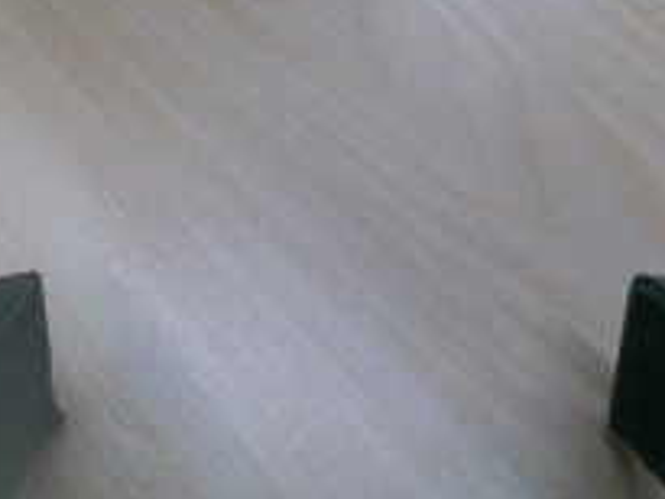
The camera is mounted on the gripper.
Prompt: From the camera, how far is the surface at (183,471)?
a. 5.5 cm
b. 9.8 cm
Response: b. 9.8 cm

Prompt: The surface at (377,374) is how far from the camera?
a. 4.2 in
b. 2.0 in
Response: a. 4.2 in

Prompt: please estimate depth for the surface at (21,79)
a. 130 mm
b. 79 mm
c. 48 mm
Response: a. 130 mm

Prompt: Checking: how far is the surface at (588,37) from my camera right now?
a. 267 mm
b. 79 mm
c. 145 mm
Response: c. 145 mm

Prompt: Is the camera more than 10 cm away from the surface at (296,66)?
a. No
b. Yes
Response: b. Yes

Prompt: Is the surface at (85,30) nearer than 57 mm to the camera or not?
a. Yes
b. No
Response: b. No

